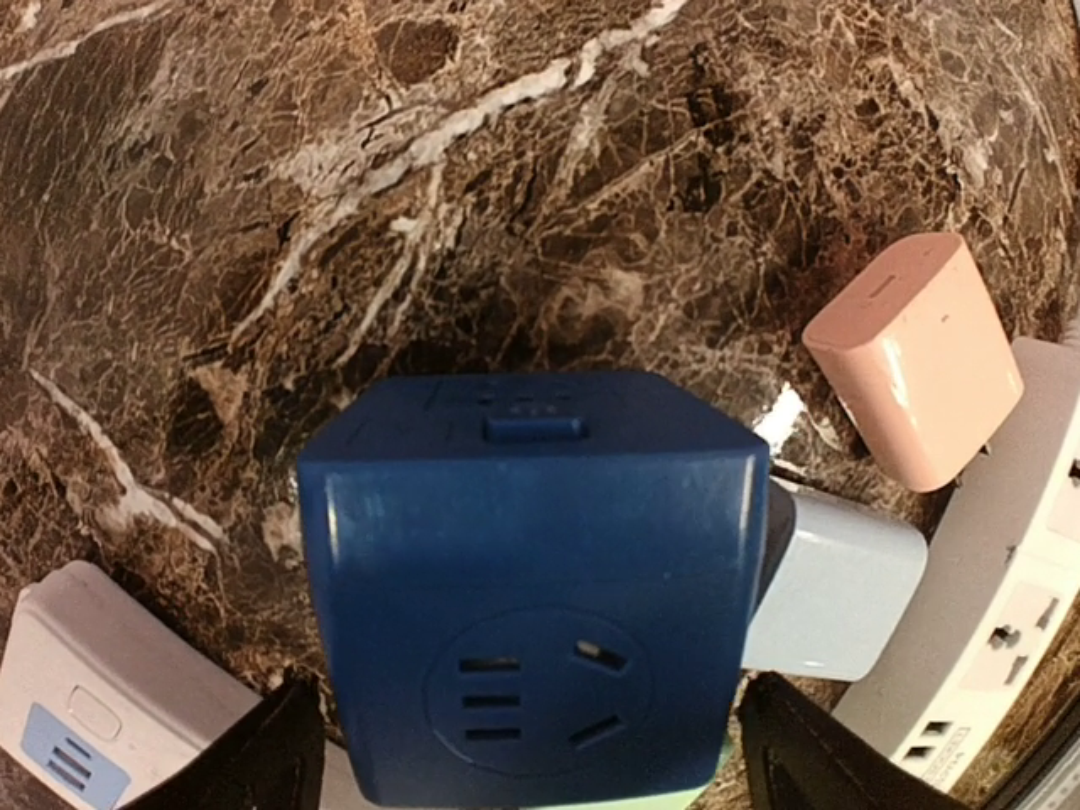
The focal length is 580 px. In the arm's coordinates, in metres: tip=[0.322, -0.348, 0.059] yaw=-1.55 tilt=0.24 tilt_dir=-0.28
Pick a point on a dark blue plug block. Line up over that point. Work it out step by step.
Dark blue plug block: pixel (534, 547)
Spot straight below the gripper: (539, 714)
Gap right in the image ≈ -0.002 m
Gap up in the image ≈ 0.042 m
Image right, in the arm's axes = (cos(yaw), sin(yaw)) = (cos(-1.55), sin(-1.55)) = (0.021, -1.000)
Image up, in the arm's axes = (-sin(yaw), cos(yaw)) = (1.000, 0.021)
Move = gap right × image right + gap up × image up = -0.002 × (0.021, -1.000) + 0.042 × (1.000, 0.021) = (0.042, 0.003) m
New position = tip + move = (0.322, -0.348) + (0.042, 0.003) = (0.364, -0.345) m
Distance to move = √(0.042² + 0.003²) = 0.042 m
Already lined up (within 0.02 m)? 0.042 ≥ 0.02, so no
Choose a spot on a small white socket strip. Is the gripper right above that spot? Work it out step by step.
Small white socket strip: pixel (110, 704)
Spot straight below the gripper: (539, 714)
Gap right in the image ≈ -0.102 m
Gap up in the image ≈ -0.018 m
Image right, in the arm's axes = (cos(yaw), sin(yaw)) = (cos(-1.55), sin(-1.55)) = (0.021, -1.000)
Image up, in the arm's axes = (-sin(yaw), cos(yaw)) = (1.000, 0.021)
Move = gap right × image right + gap up × image up = -0.102 × (0.021, -1.000) + (-0.018) × (1.000, 0.021) = (-0.020, 0.102) m
New position = tip + move = (0.322, -0.348) + (-0.020, 0.102) = (0.302, -0.246) m
Distance to move = √((-0.020)² + 0.102²) = 0.104 m
Lined up (within 0.02 m)? 0.104 ≥ 0.02, so no
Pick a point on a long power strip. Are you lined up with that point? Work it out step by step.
Long power strip: pixel (999, 586)
Spot straight below the gripper: (539, 714)
Gap right in the image ≈ 0.120 m
Gap up in the image ≈ 0.003 m
Image right, in the arm's axes = (cos(yaw), sin(yaw)) = (cos(-1.55), sin(-1.55)) = (0.021, -1.000)
Image up, in the arm's axes = (-sin(yaw), cos(yaw)) = (1.000, 0.021)
Move = gap right × image right + gap up × image up = 0.120 × (0.021, -1.000) + 0.003 × (1.000, 0.021) = (0.006, -0.120) m
New position = tip + move = (0.322, -0.348) + (0.006, -0.120) = (0.328, -0.468) m
Distance to move = √(0.006² + (-0.120)²) = 0.120 m
Lined up (within 0.02 m)? 0.120 ≥ 0.02, so no
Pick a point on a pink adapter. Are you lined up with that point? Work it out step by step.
Pink adapter: pixel (908, 345)
Spot straight below the gripper: (539, 714)
Gap right in the image ≈ 0.075 m
Gap up in the image ≈ 0.062 m
Image right, in the arm's axes = (cos(yaw), sin(yaw)) = (cos(-1.55), sin(-1.55)) = (0.021, -1.000)
Image up, in the arm's axes = (-sin(yaw), cos(yaw)) = (1.000, 0.021)
Move = gap right × image right + gap up × image up = 0.075 × (0.021, -1.000) + 0.062 × (1.000, 0.021) = (0.064, -0.074) m
New position = tip + move = (0.322, -0.348) + (0.064, -0.074) = (0.386, -0.422) m
Distance to move = √(0.064² + (-0.074)²) = 0.098 m
Lined up (within 0.02 m)? 0.098 ≥ 0.02, so no
